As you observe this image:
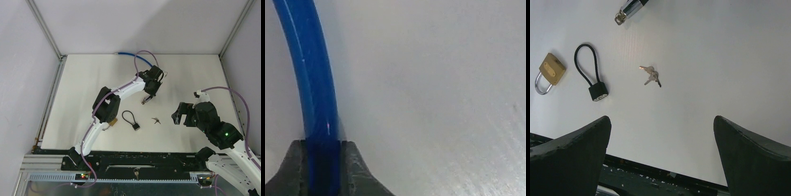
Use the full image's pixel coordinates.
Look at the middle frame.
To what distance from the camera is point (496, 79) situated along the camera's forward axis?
0.151 metres

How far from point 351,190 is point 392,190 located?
6.4 cm

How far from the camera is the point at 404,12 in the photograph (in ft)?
0.443

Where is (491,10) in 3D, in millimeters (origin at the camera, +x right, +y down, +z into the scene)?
(31, -29, 141)

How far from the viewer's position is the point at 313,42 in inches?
4.93

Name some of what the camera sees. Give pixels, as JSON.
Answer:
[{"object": "cable", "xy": [294, 23]}]

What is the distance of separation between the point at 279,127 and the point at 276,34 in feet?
0.108

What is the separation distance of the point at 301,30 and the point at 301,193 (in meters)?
0.052

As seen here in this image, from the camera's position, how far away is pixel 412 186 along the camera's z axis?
159mm

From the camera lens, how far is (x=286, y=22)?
0.122m

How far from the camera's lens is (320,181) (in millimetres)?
133

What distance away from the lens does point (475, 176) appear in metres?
0.164

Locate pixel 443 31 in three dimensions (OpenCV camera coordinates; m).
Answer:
(0.015, -0.022, 0.140)

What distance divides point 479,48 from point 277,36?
0.068m

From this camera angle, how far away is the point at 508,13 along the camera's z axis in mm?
143
